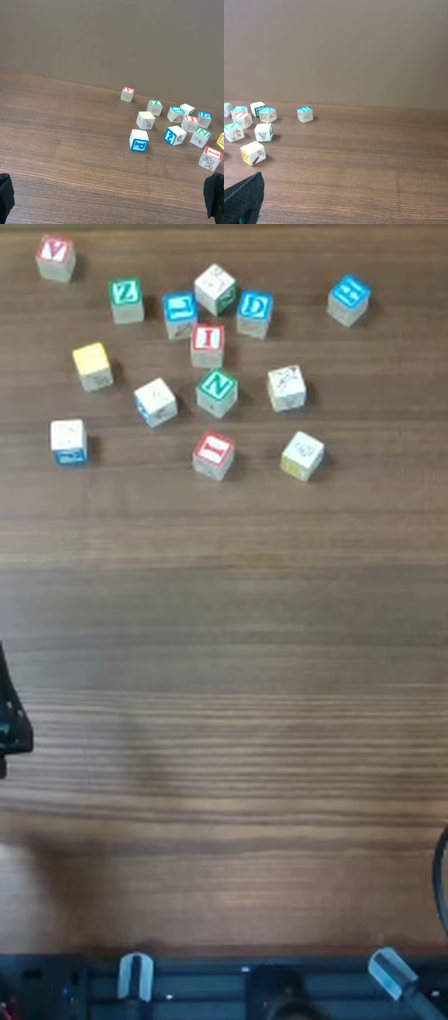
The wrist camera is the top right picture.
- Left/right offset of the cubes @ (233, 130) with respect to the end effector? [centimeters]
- To be in line with the cubes @ (233, 130), the fingertips should slide 28.0 centimeters left.
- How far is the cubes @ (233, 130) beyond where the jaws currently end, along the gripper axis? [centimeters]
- For the fingertips to be even with the cubes @ (233, 130), the arm must advance 30.3 centimeters.
